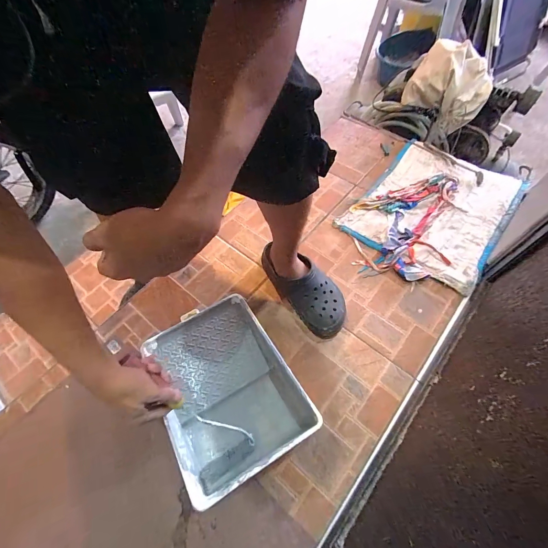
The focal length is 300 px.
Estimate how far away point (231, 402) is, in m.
0.579
